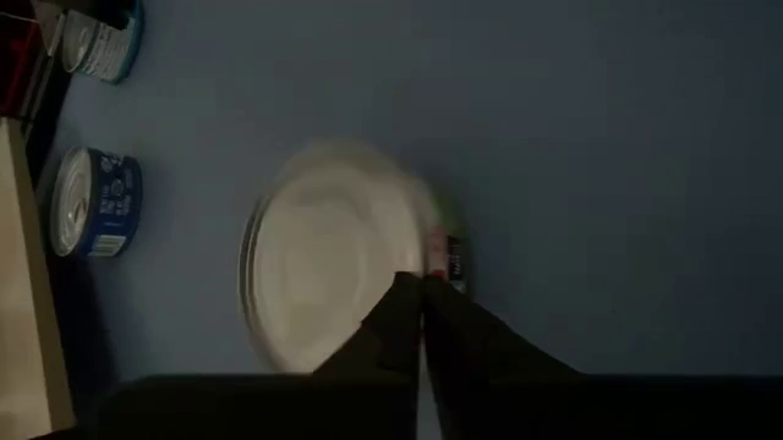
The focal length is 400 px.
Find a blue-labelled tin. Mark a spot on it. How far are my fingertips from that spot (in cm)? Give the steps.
Where the fingertips would meet: pixel (430, 293), depth: about 11.0 cm
Blue-labelled tin: pixel (96, 202), depth: about 27.2 cm
Ahead = object depth - fingertip depth = 27.2 - 11.0 = 16.2 cm
Right of the fingertips: about -21.7 cm
Down from the fingertips: about -3.4 cm
Total distance = sqrt(ahead^2 + right^2 + down^2) = sqrt(16.2^2 + (-21.7)^2 + (-3.4)^2) = 27.3 cm
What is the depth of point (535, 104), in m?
0.13
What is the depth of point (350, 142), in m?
0.17
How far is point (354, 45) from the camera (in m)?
0.18
